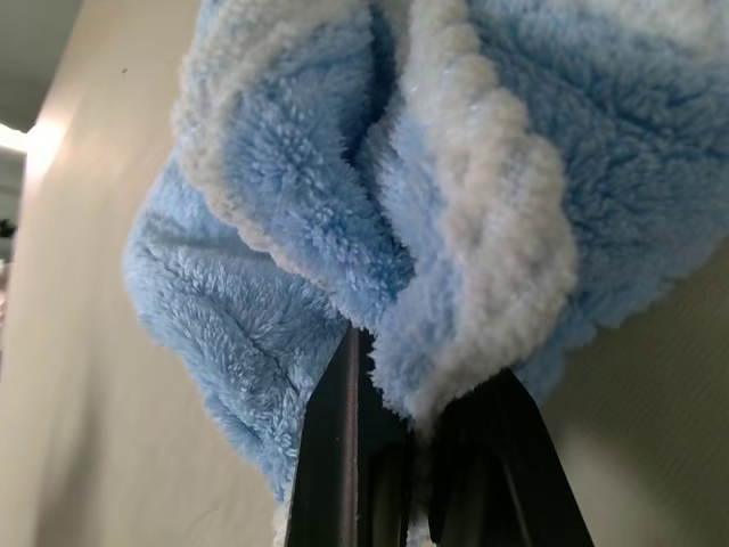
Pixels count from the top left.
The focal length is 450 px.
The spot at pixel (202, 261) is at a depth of 98 mm.
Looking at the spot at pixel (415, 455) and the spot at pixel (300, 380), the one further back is the spot at pixel (300, 380).
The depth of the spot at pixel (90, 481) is 265 mm.
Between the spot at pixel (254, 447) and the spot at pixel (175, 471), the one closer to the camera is the spot at pixel (254, 447).
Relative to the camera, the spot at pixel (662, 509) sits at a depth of 78 mm.
